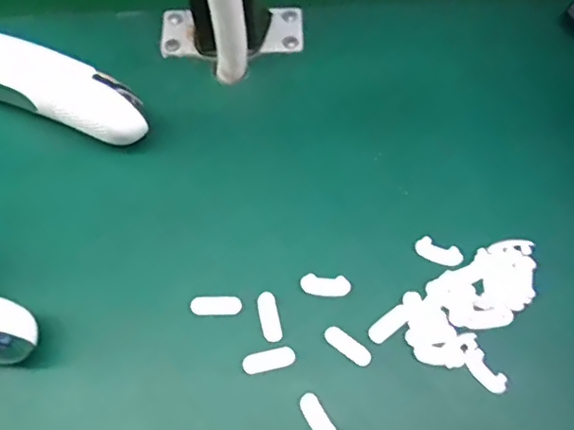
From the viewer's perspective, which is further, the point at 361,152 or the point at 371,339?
the point at 361,152

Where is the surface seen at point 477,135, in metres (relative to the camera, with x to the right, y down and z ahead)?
(0.128, -0.053, 0.399)

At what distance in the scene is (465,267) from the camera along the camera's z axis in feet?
1.160

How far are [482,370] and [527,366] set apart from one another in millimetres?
28

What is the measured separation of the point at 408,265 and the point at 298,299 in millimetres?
69

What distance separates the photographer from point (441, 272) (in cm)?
35.3

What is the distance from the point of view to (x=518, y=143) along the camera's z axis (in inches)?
15.49

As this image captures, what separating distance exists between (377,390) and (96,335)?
0.161 meters

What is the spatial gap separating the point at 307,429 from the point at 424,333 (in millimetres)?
83

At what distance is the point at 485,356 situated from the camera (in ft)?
1.077

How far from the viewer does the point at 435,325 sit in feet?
1.113

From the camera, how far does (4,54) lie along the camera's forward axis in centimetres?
37.6

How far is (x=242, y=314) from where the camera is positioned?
1.139ft

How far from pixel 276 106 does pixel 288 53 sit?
0.047m

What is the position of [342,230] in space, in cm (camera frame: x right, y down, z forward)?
(3.4, 1.0, 36.8)

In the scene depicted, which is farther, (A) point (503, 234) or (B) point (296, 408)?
(A) point (503, 234)

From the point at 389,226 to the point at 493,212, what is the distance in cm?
6.7

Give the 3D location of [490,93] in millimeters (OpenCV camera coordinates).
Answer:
(141, -84, 414)

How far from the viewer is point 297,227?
36.6cm

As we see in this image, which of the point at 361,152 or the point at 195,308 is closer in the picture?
the point at 195,308

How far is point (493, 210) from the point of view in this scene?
37.5 centimetres
